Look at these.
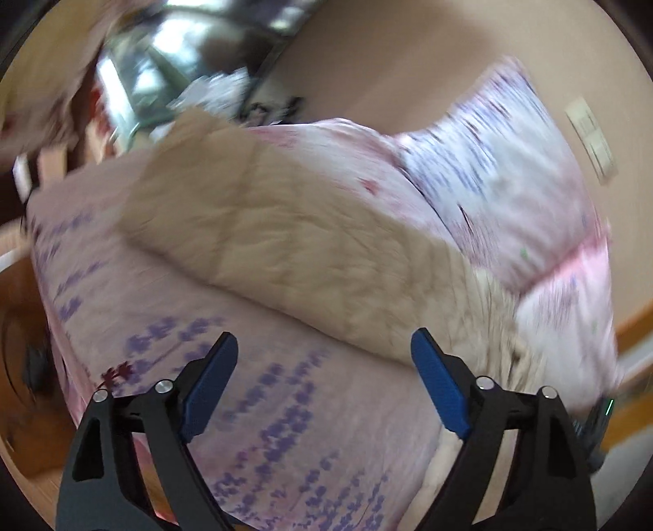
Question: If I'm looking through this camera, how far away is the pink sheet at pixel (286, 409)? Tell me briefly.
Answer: Roughly 4.8 inches from the viewpoint.

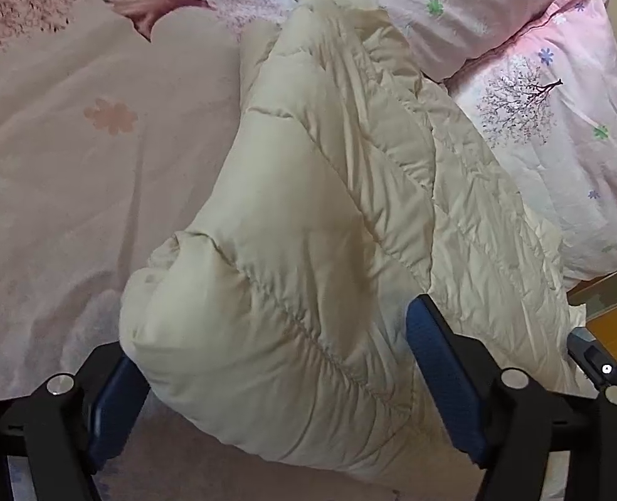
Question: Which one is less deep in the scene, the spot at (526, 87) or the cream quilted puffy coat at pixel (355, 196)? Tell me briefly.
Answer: The cream quilted puffy coat at pixel (355, 196), I think.

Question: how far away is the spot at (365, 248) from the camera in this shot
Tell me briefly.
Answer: About 4.7 inches from the camera.

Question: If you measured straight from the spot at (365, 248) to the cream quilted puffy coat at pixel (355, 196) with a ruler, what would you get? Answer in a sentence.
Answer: I get 0.7 inches.

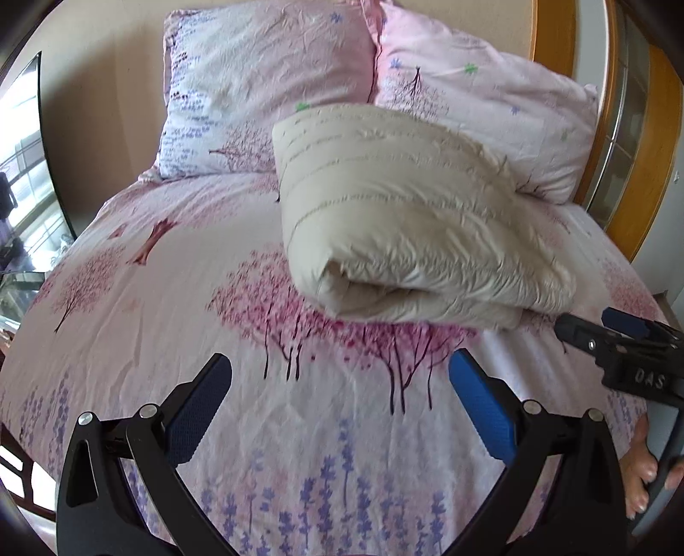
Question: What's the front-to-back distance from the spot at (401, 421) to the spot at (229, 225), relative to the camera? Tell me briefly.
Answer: Looks like 5.8 inches.

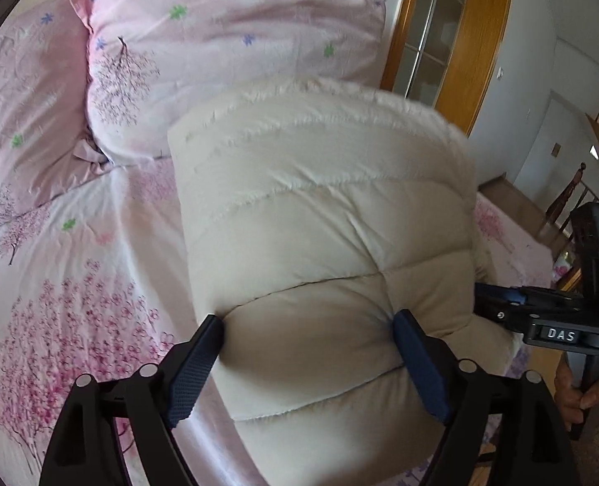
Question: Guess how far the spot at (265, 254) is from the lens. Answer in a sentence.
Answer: The depth is 4.4 inches.

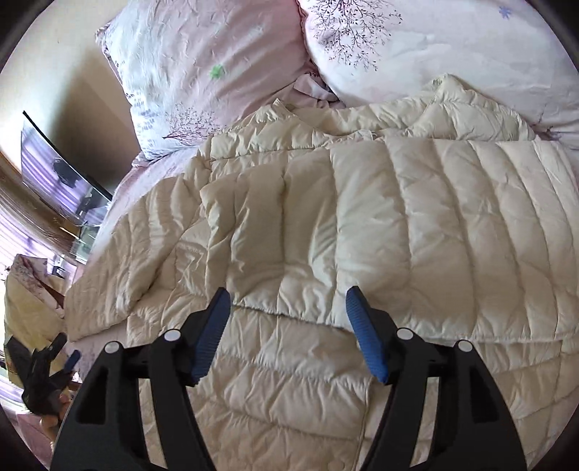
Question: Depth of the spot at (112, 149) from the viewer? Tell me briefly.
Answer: Estimated at 21.2 inches.

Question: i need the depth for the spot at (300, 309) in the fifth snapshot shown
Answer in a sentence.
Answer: It's about 4.8 inches away.

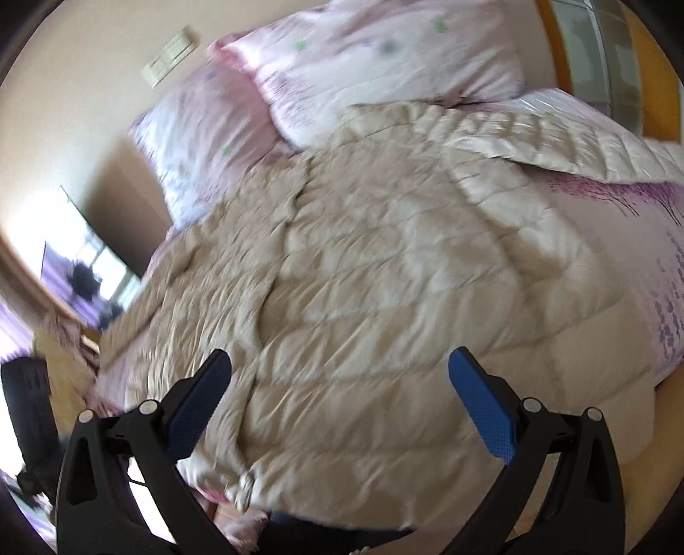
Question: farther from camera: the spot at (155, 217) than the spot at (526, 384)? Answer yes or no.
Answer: Yes.

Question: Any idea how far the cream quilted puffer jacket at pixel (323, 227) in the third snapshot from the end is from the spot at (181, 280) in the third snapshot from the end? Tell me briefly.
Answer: About 5.5 inches apart.

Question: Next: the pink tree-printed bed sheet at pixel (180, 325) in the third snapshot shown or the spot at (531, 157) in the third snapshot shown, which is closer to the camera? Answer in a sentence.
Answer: The pink tree-printed bed sheet at pixel (180, 325) in the third snapshot shown is in front.

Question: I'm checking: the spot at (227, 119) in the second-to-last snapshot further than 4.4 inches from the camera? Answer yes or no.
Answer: Yes.

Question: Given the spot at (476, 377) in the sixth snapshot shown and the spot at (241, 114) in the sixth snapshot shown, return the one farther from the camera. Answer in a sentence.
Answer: The spot at (241, 114) in the sixth snapshot shown sits farther back.

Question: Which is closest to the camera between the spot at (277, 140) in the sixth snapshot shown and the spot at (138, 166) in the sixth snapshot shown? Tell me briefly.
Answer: Closer: the spot at (277, 140) in the sixth snapshot shown

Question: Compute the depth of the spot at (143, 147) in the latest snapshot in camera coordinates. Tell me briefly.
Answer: Estimated at 20.1 inches.

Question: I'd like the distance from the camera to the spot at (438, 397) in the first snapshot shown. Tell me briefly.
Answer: 3.0 inches.

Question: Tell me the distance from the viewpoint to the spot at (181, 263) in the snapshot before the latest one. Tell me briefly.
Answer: 7.3 inches.

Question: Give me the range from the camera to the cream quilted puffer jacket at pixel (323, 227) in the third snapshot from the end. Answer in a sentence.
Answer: The cream quilted puffer jacket at pixel (323, 227) in the third snapshot from the end sits about 4.4 inches away.

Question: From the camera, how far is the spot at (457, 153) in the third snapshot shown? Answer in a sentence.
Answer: Its depth is about 7.2 inches.

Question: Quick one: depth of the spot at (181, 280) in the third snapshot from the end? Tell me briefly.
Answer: Depth: 7.6 inches.

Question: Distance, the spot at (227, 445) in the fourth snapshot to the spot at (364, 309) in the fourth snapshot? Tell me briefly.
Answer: Somewhere around 4.6 inches.

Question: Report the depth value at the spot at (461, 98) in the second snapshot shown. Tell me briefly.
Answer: Looks like 17.7 inches.

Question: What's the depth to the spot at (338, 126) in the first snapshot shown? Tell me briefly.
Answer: Estimated at 13.6 inches.

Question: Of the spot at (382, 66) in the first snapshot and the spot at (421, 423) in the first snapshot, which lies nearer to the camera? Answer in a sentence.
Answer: The nearer one is the spot at (421, 423) in the first snapshot.

